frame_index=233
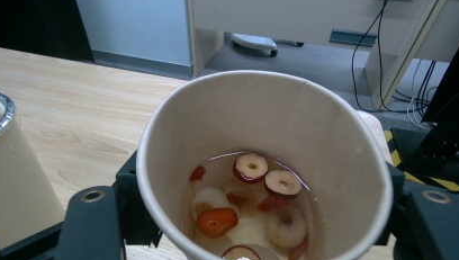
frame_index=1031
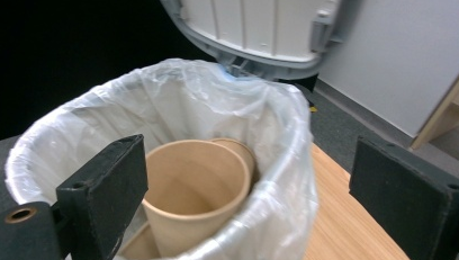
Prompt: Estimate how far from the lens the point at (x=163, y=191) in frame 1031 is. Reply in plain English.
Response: Roughly 0.191 m from the viewpoint.

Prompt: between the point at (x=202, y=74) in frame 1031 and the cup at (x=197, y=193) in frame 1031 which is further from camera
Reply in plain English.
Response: The point at (x=202, y=74) in frame 1031 sits farther back.

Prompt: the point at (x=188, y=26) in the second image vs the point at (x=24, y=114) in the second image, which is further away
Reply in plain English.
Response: The point at (x=24, y=114) in the second image, I'd say.

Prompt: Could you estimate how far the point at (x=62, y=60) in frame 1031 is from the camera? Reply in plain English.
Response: The depth is 1.118 m.

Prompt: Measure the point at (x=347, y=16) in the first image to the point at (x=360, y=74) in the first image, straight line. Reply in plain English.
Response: That's roughly 0.692 m.

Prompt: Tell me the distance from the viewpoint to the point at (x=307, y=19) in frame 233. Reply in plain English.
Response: Roughly 1.223 m from the viewpoint.

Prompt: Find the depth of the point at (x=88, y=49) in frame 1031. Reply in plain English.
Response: The camera is 1.131 m from the point at (x=88, y=49) in frame 1031.

